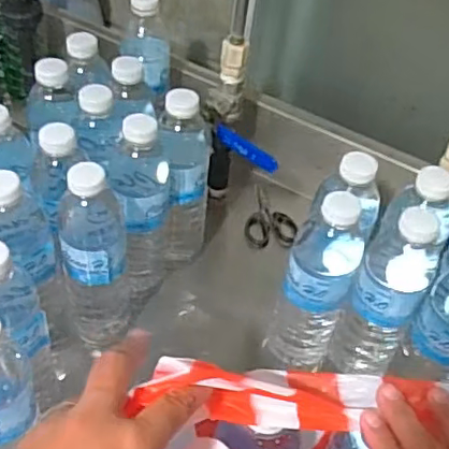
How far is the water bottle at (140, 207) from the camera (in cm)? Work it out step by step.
Endpoints: (126, 115), (160, 284)
True span ~ 17.1 cm
Span in pixels = sqrt((160 - 126)**2 + (284 - 115)**2) = 172 px
Focal length ~ 630 px
Depth = focal length * true span / span in pixels = 630 * 17.1 / 172 = 62.6 cm
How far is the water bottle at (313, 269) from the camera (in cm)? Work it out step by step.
Endpoints: (349, 192), (283, 369)
True span ~ 17.5 cm
Span in pixels = sqrt((349 - 283)**2 + (369 - 192)**2) = 189 px
Depth = focal length * true span / span in pixels = 630 * 17.5 / 189 = 58.3 cm
